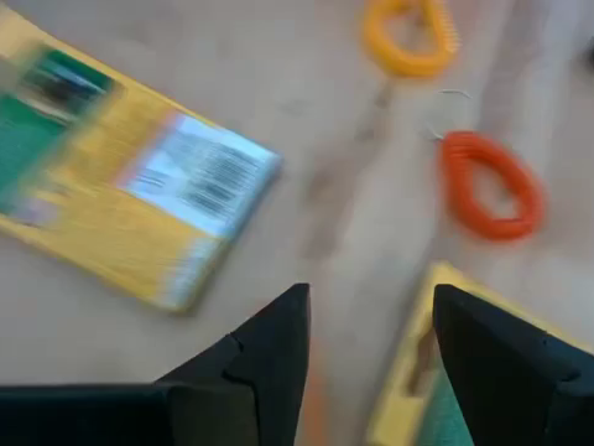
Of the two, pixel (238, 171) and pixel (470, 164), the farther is pixel (470, 164).
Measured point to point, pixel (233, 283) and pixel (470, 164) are 11.8 cm apart.
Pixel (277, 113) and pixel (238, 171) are 3.8 cm apart.
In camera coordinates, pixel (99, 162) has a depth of 14.8 cm.
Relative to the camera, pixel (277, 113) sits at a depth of 17.5 cm.
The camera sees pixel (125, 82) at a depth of 15.9 cm.
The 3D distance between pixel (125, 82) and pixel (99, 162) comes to 3.5 cm.
